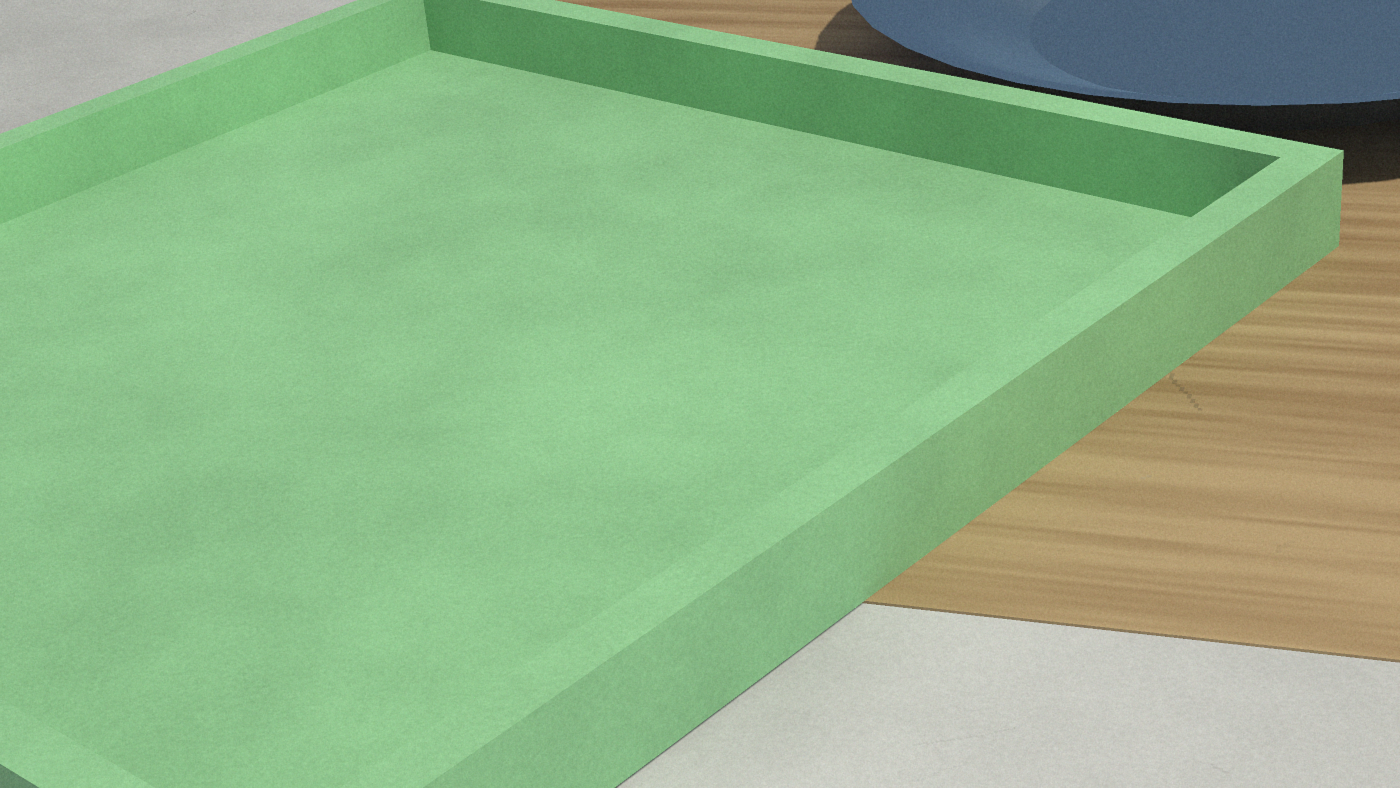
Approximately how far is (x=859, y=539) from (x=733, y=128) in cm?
17.6

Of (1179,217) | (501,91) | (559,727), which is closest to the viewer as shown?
(559,727)

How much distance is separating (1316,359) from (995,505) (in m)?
0.066

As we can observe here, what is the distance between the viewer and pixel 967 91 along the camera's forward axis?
421 millimetres

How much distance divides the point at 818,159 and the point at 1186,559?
0.155 meters

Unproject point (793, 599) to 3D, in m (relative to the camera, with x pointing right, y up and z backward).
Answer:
(0.012, -0.026, -0.288)

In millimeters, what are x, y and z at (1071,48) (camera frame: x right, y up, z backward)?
(79, 73, -479)

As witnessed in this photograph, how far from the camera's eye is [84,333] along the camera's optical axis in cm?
39.3

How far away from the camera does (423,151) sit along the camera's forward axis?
18.08 inches

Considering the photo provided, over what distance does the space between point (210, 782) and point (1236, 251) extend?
0.183 m

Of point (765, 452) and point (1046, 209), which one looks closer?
point (765, 452)

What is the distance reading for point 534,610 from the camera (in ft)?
0.986

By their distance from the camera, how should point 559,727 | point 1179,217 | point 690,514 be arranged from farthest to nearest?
point 1179,217
point 690,514
point 559,727

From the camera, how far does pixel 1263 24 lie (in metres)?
0.482

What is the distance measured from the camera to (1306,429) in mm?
332

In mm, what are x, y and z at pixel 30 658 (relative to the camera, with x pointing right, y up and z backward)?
(-89, -35, -301)

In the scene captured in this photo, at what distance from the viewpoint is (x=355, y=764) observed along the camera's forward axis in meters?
0.273

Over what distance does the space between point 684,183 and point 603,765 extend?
0.185 meters

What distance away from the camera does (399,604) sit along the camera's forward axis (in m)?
0.305

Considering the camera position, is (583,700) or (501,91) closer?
(583,700)

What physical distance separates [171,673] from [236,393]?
0.081 meters

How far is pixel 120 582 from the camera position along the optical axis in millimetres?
316

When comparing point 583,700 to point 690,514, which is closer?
point 583,700
